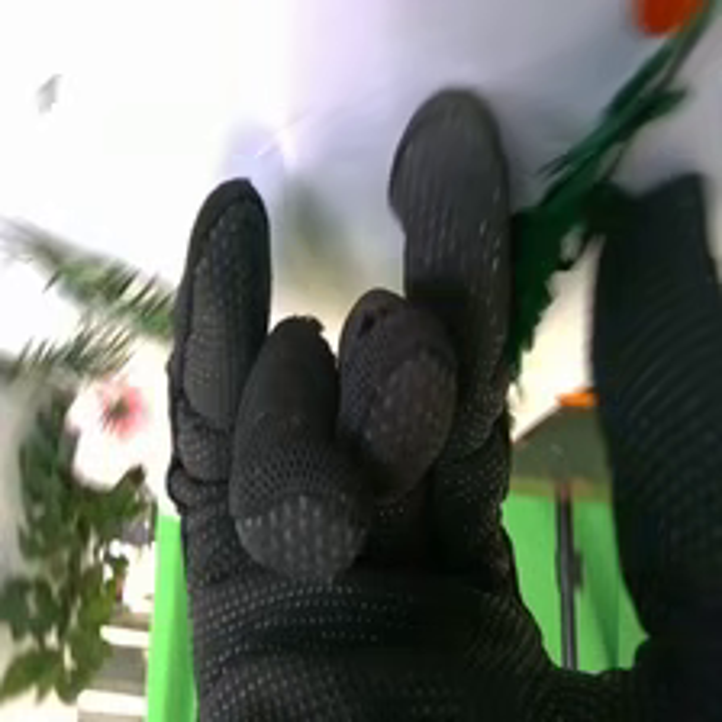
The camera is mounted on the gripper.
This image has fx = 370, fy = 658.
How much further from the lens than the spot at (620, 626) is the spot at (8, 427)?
~1.12 metres

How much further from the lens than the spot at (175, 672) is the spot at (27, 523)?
~1.13 metres

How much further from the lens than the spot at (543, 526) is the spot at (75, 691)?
~1.11 metres

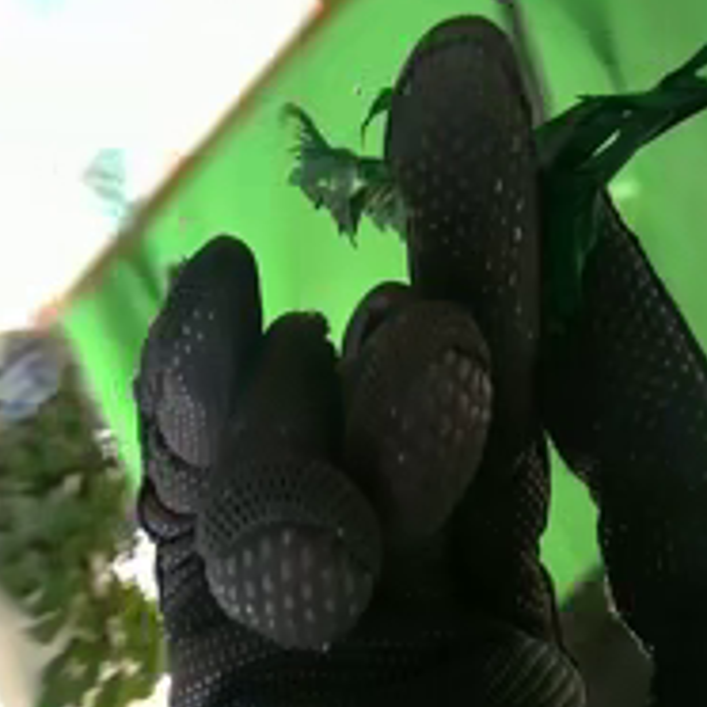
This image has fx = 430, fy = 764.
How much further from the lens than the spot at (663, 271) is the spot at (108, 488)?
~1.51 metres

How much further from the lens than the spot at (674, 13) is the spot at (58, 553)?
~1.46 metres

